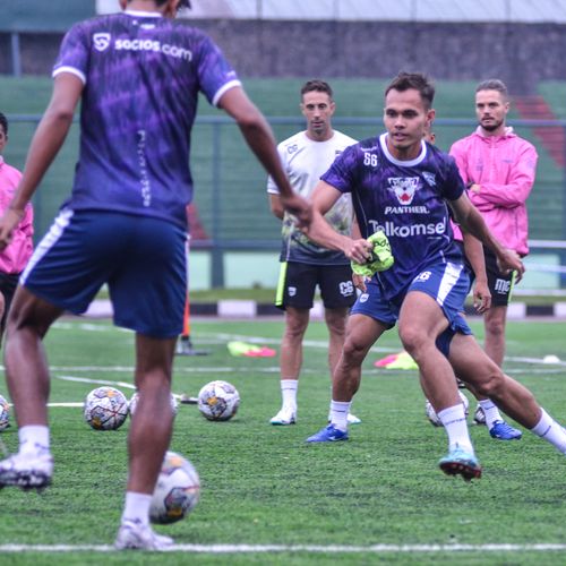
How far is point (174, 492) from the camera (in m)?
11.703
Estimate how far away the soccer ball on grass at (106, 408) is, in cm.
1887.5
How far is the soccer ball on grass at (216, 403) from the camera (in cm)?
2023.4
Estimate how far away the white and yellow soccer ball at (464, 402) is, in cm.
1959.4
